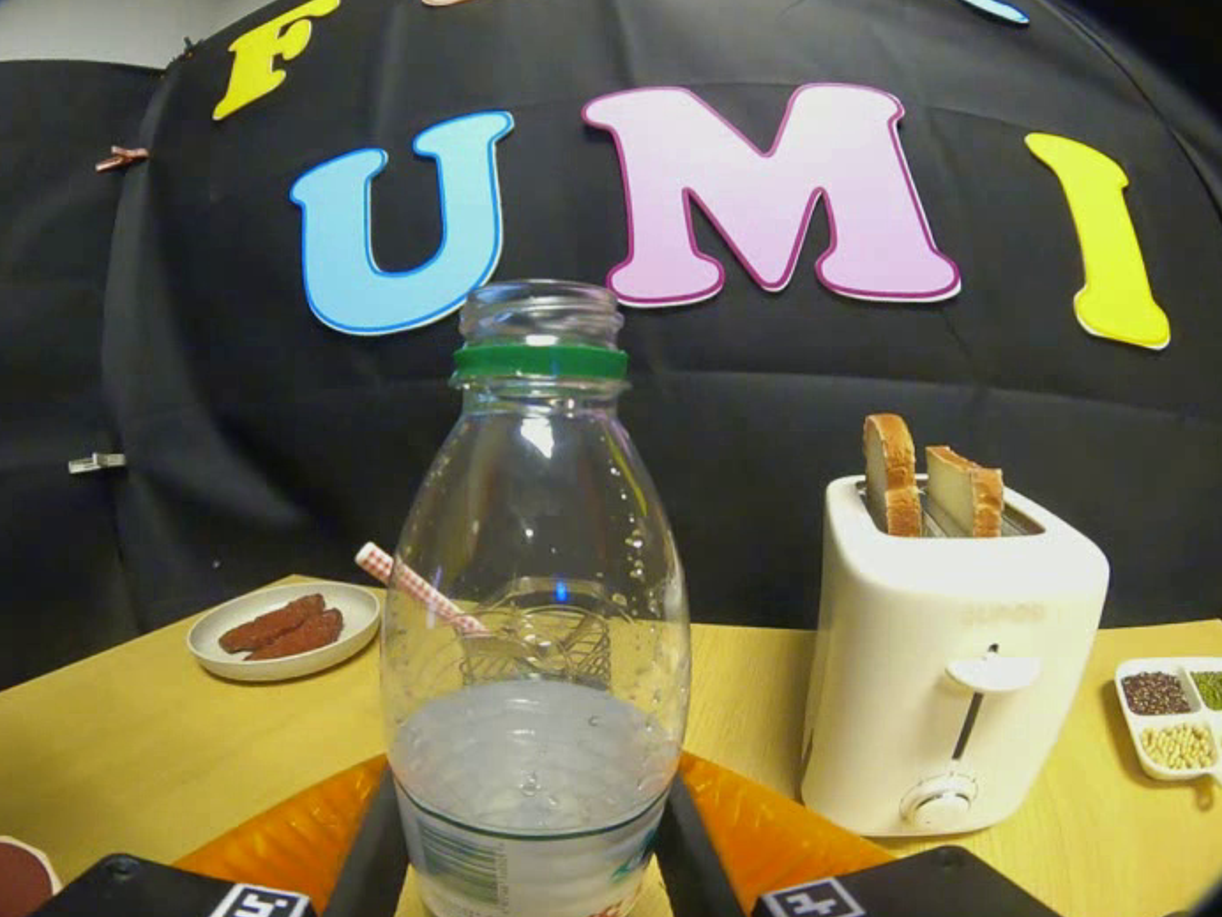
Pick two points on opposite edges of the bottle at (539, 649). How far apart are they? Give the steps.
Real size ≈ 5.6 cm
Edge pixels: (382, 649), (689, 649)
Apparent size = 689 - 382 = 307 px
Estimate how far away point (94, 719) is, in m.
0.376
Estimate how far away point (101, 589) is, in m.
0.812
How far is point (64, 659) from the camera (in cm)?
72.9
